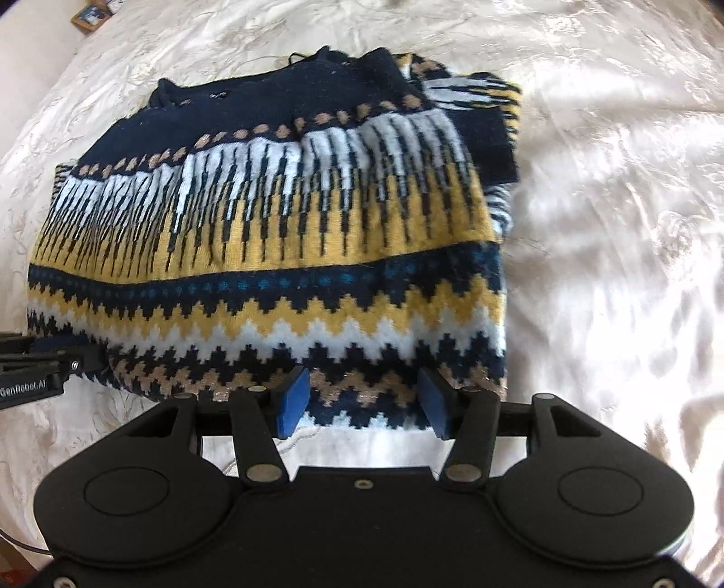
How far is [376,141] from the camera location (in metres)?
0.177

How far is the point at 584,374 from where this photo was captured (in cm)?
13.1

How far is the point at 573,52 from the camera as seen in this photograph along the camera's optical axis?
188mm

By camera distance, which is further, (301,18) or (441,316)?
(301,18)

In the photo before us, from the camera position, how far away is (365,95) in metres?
0.190

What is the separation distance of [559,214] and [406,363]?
0.372 ft

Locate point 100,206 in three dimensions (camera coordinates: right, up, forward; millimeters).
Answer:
(-211, 73, 194)

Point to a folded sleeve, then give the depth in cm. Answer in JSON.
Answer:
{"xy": [479, 97], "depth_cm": 18.1}

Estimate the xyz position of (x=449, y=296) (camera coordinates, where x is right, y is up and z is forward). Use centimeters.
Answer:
(3.7, 0.1, 15.0)

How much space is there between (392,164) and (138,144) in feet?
0.677

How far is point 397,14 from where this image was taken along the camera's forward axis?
22.8 cm

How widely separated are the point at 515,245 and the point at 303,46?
0.252 m

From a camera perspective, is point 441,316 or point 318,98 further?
point 318,98

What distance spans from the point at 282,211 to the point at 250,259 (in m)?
0.031

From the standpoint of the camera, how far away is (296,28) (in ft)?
0.799

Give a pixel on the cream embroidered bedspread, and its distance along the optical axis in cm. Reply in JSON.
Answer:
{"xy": [610, 225], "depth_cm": 14.7}

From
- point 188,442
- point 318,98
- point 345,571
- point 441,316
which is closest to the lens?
point 345,571

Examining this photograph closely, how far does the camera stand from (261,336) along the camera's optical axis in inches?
6.34

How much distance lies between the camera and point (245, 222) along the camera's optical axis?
0.175 meters
